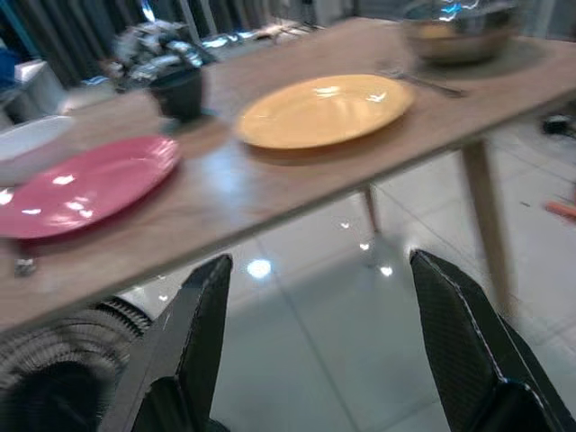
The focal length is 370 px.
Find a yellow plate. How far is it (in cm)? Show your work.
Location: (265, 126)
Opposite edges: (239, 131), (409, 91)
Size in the image = √((409 - 239)² + (131 - 91)²) = 175 px
True size ≈ 20.1 cm
Distance from the camera = focal length × true size / size in the image = 370 × 20.1 / 175 = 42.5 cm
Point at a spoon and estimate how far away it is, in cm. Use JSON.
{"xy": [391, 72], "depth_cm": 51.1}
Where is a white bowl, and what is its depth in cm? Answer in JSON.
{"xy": [47, 150], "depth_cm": 48.6}
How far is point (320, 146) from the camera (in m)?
0.370
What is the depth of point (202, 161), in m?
0.434
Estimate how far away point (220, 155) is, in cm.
43.7
